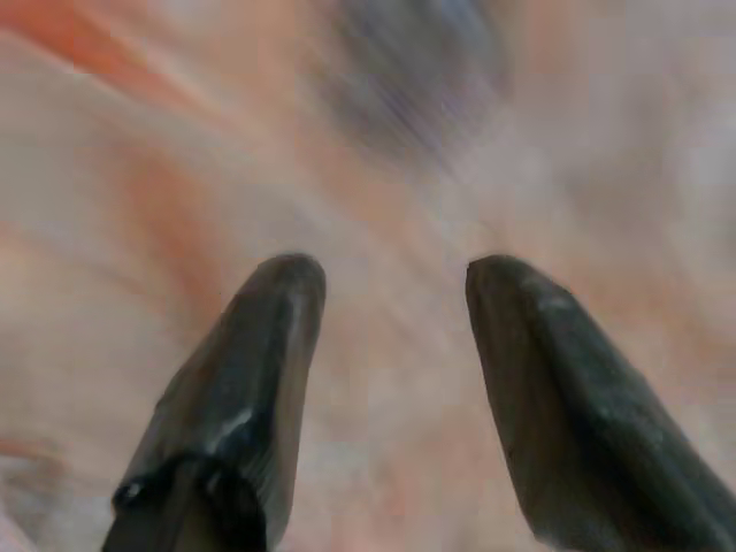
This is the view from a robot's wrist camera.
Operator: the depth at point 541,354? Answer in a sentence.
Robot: The estimated depth of point 541,354 from the camera is 6.4 centimeters.
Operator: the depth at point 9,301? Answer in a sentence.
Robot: The estimated depth of point 9,301 from the camera is 17.3 centimeters.
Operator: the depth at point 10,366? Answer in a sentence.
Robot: The estimated depth of point 10,366 from the camera is 19.4 centimeters.
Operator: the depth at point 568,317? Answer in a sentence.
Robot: The estimated depth of point 568,317 from the camera is 6.7 centimeters.
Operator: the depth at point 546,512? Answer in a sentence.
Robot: The estimated depth of point 546,512 from the camera is 6.3 centimeters.
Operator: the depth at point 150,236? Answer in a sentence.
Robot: The estimated depth of point 150,236 from the camera is 16.8 centimeters.
